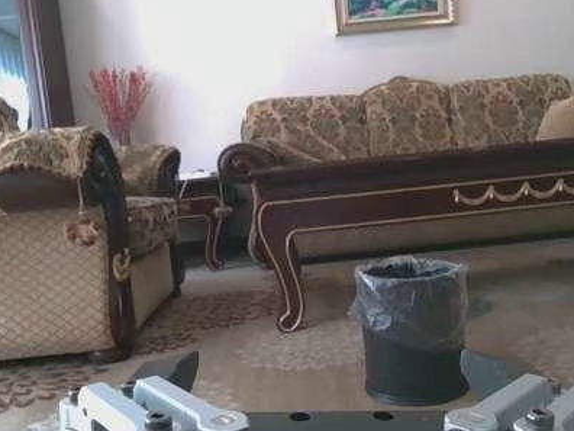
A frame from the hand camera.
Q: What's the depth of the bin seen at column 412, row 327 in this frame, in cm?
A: It's roughly 111.6 centimeters from the lens.
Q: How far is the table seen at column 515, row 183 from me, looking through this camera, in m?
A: About 1.733 meters.
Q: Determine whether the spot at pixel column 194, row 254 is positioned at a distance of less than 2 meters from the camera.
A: no
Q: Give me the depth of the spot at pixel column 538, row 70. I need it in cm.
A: That's 378.2 centimeters.
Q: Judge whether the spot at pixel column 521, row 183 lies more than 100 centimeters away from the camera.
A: yes
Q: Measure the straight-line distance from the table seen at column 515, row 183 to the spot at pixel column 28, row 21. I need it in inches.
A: About 115.2 inches, straight-line.
